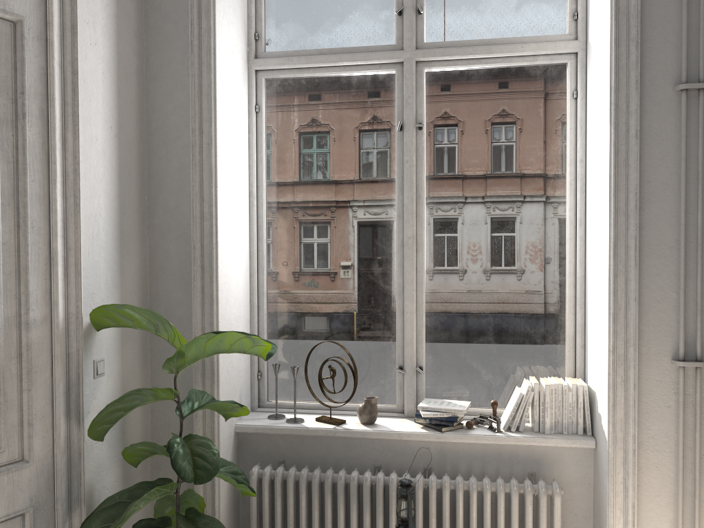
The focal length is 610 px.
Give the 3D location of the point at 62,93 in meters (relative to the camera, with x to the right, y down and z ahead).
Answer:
(-1.10, -0.67, 2.33)

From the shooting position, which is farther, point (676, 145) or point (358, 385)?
point (358, 385)

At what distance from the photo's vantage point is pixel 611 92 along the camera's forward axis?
2.62m

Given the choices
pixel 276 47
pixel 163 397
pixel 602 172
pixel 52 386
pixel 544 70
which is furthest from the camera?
pixel 276 47

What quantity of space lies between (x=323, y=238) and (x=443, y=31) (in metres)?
1.27

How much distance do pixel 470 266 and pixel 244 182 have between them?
4.26 ft

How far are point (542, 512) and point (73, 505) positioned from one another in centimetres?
202

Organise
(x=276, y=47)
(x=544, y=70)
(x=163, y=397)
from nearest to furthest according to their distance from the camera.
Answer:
(x=163, y=397) → (x=544, y=70) → (x=276, y=47)

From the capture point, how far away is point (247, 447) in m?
3.22

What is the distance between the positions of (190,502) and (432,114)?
7.38ft

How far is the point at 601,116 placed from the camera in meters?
2.79

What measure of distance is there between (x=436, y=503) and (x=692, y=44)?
2.41 meters

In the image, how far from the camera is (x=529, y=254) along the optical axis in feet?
10.5

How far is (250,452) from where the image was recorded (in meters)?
3.22

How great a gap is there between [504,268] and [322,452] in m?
1.35

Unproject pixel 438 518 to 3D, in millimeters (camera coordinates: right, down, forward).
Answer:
(438, 1252, 3068)

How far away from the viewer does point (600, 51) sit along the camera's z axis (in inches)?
110

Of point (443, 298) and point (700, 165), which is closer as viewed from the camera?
point (700, 165)

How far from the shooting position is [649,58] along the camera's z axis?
260 centimetres

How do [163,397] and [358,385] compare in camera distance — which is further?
[358,385]

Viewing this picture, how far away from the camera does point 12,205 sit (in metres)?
2.18

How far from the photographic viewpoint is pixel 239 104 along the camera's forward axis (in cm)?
323

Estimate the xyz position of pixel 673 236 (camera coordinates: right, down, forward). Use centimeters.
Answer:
(137, -14, 260)
